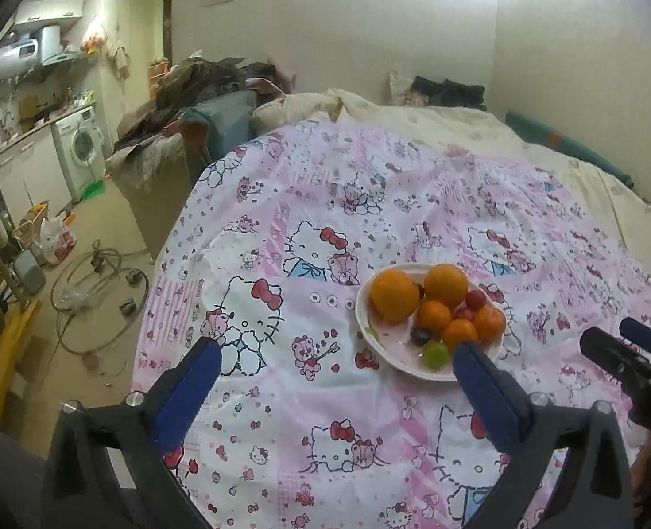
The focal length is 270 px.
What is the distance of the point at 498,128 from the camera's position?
102.0cm

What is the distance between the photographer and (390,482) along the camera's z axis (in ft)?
0.59

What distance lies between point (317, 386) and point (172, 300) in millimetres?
235

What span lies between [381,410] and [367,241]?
0.868 ft

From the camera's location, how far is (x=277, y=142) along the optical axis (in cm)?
57.0

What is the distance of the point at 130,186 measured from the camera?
63.8 cm

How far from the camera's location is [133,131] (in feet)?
2.16

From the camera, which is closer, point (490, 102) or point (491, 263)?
point (491, 263)

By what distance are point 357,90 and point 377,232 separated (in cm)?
135.3

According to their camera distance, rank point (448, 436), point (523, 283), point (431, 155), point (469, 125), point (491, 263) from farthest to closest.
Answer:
point (469, 125)
point (431, 155)
point (491, 263)
point (523, 283)
point (448, 436)

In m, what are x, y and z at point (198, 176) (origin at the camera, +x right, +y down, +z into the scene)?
(-0.252, -0.172, 0.478)

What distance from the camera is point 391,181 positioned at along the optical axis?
566 millimetres

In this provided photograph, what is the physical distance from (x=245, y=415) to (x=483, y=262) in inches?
16.56

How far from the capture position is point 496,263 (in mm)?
407

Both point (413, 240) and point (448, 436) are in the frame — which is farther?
point (413, 240)

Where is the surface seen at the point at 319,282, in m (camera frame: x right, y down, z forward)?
(-0.007, 0.024, 0.358)

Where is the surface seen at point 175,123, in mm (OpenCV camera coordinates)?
(-438, -403, 626)

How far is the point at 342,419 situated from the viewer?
0.761ft

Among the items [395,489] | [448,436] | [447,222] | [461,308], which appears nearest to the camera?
[395,489]

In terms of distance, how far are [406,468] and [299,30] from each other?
1.76 meters

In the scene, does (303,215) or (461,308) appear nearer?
(461,308)

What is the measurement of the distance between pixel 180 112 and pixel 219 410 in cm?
80.9

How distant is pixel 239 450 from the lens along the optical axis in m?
0.19
